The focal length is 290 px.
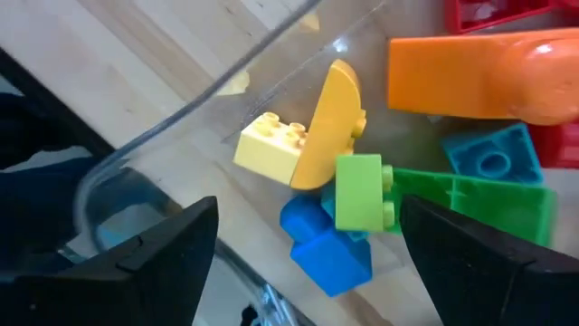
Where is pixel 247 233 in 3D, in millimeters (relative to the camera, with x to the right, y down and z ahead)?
(-31, 53, 220)

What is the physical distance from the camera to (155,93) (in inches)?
7.51

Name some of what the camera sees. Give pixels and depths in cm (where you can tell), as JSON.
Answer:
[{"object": "clear tray", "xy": [226, 81]}, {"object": "blue brick", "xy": [327, 244], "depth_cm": 16.4}, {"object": "green brick", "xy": [360, 192], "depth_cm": 12.3}]

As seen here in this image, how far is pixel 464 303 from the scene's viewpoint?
0.076m

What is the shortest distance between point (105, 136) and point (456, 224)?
0.226m

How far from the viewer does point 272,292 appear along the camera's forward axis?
235 mm

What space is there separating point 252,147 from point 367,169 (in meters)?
0.059

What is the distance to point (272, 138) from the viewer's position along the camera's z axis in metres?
0.152

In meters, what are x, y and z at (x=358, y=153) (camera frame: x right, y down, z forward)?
(0.041, -0.005, 0.174)

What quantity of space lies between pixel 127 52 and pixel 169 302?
169 millimetres

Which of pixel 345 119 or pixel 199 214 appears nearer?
pixel 199 214

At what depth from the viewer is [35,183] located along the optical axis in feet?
0.775

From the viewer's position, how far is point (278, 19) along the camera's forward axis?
0.157 m

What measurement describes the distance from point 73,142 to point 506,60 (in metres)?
0.266

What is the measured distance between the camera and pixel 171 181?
21.7 centimetres

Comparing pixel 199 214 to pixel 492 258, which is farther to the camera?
pixel 199 214

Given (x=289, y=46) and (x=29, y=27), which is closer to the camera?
(x=289, y=46)

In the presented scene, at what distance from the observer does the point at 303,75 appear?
0.165m
